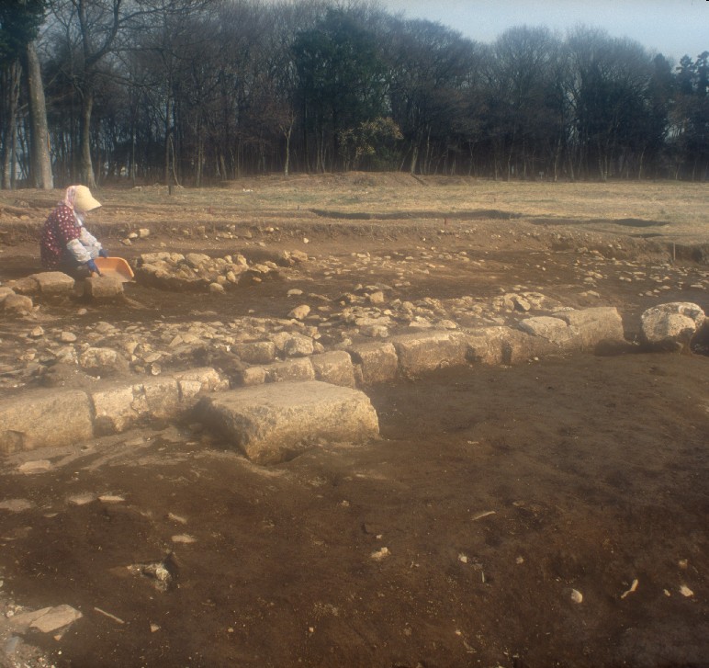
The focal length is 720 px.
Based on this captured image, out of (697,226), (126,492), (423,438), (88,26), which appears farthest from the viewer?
(88,26)

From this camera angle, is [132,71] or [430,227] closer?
[430,227]

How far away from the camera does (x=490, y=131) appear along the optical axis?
3469cm

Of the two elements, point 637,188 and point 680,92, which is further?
point 680,92

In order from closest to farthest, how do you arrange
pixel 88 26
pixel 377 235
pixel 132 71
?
pixel 377 235 → pixel 88 26 → pixel 132 71

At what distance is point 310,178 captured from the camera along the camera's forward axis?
27.9 metres

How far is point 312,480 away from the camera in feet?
10.5

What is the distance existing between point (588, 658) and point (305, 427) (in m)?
1.67

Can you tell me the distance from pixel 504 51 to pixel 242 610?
125 feet

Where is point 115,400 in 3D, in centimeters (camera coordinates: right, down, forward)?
(-120, 33, 358)

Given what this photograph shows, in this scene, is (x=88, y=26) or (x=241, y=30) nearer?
(x=88, y=26)

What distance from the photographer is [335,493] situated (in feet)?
10.1

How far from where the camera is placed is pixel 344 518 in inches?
114

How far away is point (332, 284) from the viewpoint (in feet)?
22.5

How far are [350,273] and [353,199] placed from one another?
34.6 ft

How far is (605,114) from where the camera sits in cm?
3456

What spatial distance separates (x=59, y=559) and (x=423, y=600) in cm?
127

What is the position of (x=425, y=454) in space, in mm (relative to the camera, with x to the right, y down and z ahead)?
(356, 601, 3578)

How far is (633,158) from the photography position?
34.8m

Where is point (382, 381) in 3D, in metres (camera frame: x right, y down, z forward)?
(0.18, 0.31, 4.69)

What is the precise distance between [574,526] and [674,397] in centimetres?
210

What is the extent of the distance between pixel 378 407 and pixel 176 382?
1.19m

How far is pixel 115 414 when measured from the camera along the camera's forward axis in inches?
140
